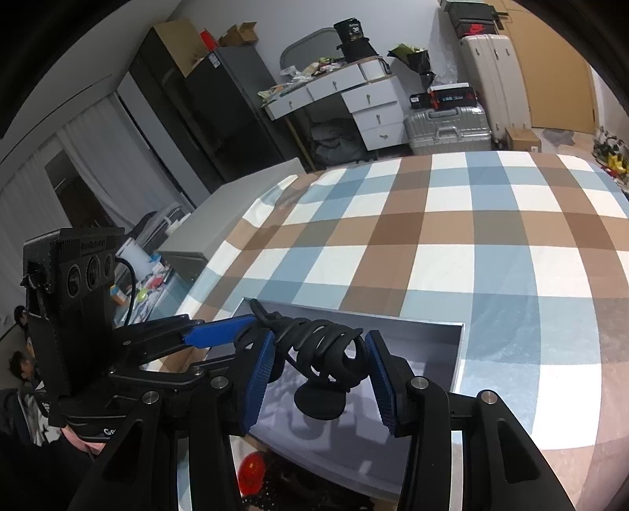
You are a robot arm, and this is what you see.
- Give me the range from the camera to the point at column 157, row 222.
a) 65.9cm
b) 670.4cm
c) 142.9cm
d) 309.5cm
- c
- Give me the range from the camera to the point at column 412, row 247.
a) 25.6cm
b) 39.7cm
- a
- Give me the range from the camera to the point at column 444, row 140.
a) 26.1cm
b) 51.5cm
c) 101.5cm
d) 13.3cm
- c
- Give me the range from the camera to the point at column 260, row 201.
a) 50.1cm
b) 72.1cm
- a
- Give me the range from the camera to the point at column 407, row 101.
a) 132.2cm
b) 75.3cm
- a
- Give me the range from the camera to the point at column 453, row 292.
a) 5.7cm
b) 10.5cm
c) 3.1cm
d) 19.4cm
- d
